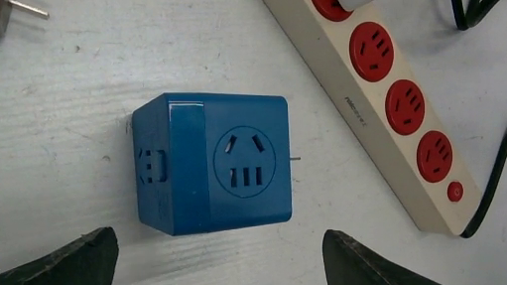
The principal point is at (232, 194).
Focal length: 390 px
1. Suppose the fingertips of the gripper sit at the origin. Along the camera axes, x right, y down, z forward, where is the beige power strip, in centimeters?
(7.6, -10.3, 8.6)
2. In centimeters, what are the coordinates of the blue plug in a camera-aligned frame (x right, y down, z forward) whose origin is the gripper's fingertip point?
(-0.3, -3.3, 1.4)
